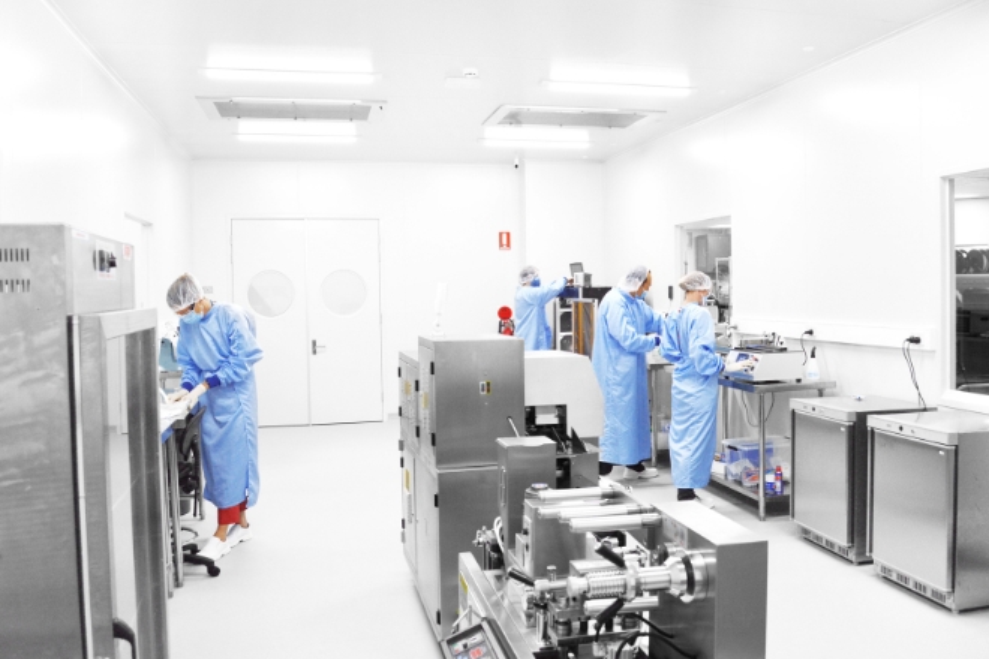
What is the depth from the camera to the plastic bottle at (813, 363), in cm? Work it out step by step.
Opposite edges: (813, 346), (813, 381)
Real size across the line of sight ~ 20.7 cm
Size in pixels = 381 - 346 = 35 px
Focal length ~ 730 px
Distance from the camera = focal length * real size / size in pixels = 730 * 20.7 / 35 = 431.7 cm
